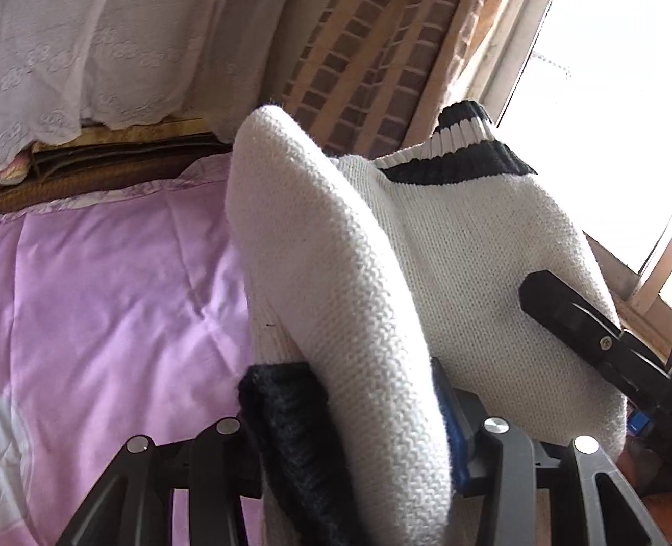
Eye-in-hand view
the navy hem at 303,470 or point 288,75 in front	navy hem at 303,470
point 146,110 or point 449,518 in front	point 449,518
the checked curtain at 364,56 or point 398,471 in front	point 398,471
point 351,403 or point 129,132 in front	point 351,403
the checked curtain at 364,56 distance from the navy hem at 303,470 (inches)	25.0
